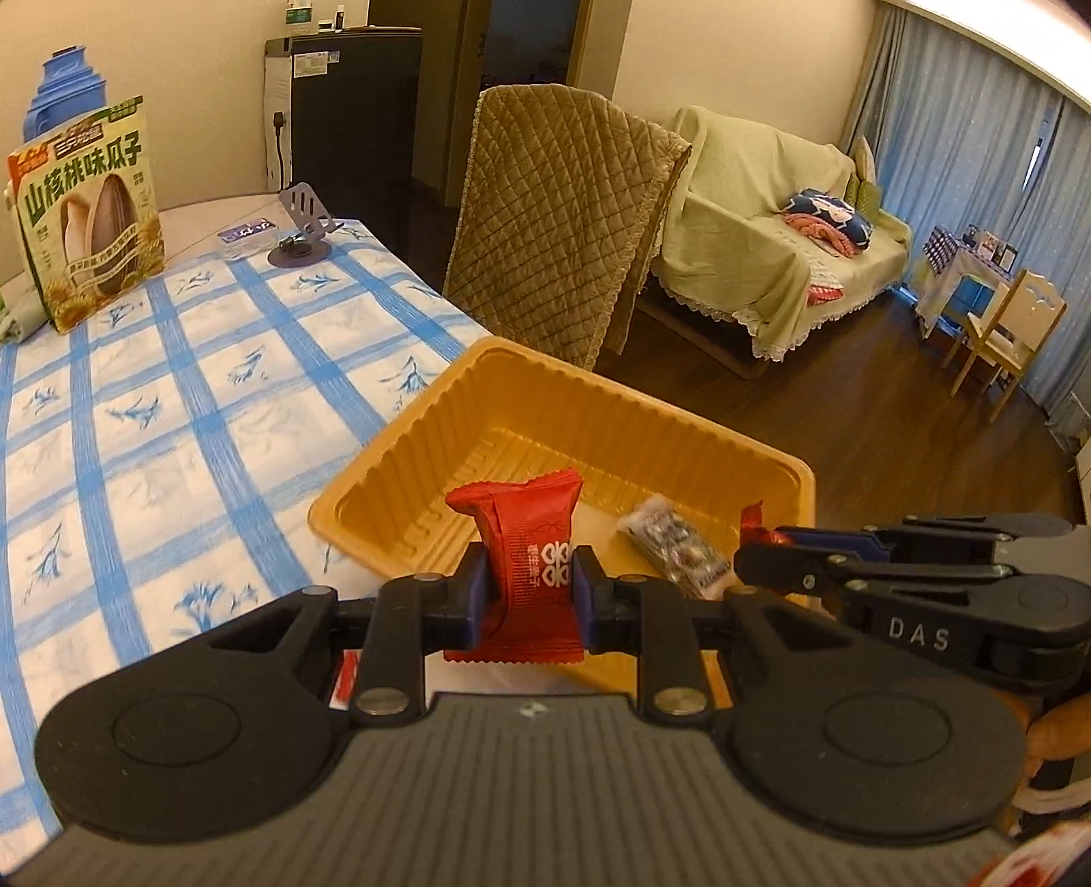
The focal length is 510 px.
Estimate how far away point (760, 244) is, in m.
1.549
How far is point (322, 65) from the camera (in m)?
0.750
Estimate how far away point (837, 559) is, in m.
0.151
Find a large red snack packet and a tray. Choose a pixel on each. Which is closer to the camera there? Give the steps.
Large red snack packet: pixel (524, 522), depth ≈ 14.4 cm
Tray: pixel (509, 411), depth ≈ 39.8 cm
Compare the depths: 14.4 < 39.8
Closer: large red snack packet
